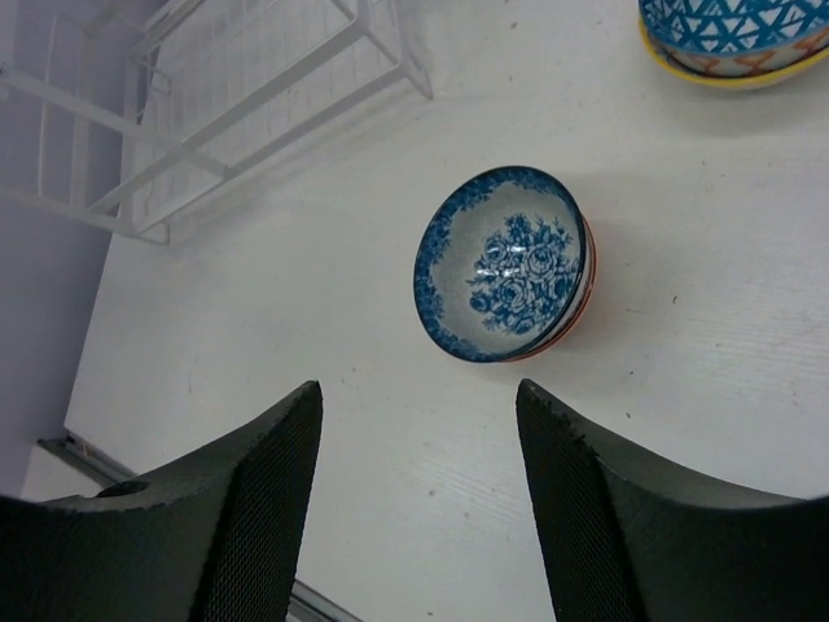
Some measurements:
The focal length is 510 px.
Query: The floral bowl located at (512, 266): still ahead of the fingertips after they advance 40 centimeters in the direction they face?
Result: No.
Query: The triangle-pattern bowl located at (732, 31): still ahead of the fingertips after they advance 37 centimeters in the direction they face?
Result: No.
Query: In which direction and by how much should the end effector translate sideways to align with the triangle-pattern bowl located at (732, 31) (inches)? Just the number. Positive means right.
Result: 7.1
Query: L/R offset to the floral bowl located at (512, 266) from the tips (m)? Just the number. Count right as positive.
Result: 0.059
